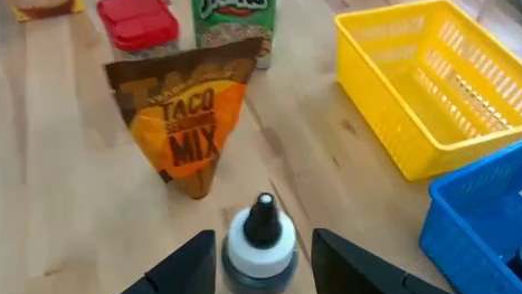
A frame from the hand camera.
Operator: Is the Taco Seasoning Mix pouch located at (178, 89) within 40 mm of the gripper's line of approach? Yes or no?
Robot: No
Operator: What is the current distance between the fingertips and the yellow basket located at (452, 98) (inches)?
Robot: I estimate 11.4 in.
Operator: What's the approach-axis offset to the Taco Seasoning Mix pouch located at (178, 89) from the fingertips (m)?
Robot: 0.104 m from the fingertips.
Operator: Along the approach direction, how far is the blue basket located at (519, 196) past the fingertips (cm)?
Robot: 14.5 cm in the pointing direction.
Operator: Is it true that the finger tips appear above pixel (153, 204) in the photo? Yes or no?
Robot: No.
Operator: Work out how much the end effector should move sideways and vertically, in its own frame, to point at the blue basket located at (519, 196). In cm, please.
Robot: The alignment correction needed for the blue basket located at (519, 196) in the gripper's frame is 19.2 cm right and 4.1 cm down.
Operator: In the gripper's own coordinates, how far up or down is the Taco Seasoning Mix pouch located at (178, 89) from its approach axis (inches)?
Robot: In the gripper frame, the vertical correction needed to align with the Taco Seasoning Mix pouch located at (178, 89) is 1.4 in up.
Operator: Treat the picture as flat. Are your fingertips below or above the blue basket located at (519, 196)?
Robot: The fingertips appear below the blue basket located at (519, 196) in the picture.
